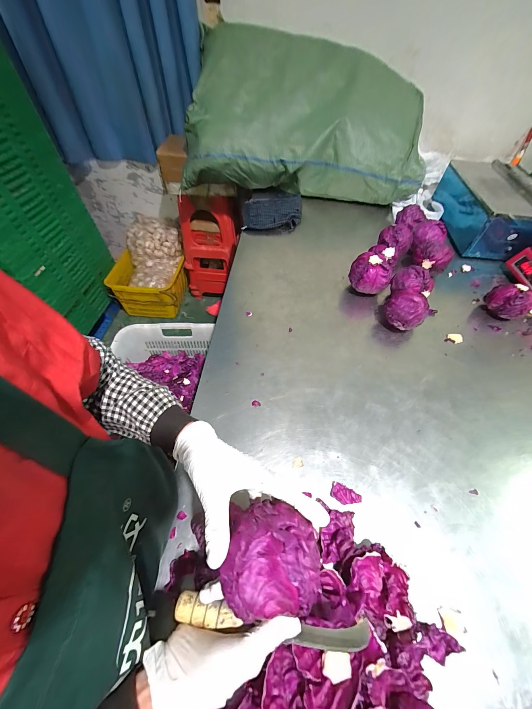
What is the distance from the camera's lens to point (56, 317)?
0.22 metres

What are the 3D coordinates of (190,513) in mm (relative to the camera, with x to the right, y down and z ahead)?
(-137, 288, 461)

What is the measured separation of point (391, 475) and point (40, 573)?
1.723 feet

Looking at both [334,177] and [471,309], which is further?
[334,177]

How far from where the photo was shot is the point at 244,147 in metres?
1.05

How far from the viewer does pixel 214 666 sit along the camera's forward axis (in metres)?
0.23

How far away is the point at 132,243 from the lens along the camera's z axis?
1692 mm

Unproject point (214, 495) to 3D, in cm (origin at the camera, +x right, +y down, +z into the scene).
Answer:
(-5.5, 15.1, 27.3)

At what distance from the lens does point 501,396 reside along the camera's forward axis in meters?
0.61

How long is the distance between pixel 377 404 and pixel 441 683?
41.4cm

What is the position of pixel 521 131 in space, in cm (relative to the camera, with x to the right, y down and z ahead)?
(122.9, -107.4, 122.3)

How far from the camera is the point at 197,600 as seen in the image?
27.4 cm

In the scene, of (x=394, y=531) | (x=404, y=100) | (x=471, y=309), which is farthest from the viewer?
(x=404, y=100)

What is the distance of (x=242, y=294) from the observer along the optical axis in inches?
31.53

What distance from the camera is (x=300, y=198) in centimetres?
116.1

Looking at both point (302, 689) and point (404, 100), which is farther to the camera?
point (404, 100)

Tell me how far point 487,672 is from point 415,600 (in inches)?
4.06

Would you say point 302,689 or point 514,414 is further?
point 514,414

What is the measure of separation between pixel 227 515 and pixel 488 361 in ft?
2.49

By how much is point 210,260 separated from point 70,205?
73.1cm

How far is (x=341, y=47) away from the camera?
0.95m

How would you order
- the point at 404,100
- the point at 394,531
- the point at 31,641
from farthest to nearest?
the point at 404,100
the point at 394,531
the point at 31,641

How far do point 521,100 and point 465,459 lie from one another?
164.8cm
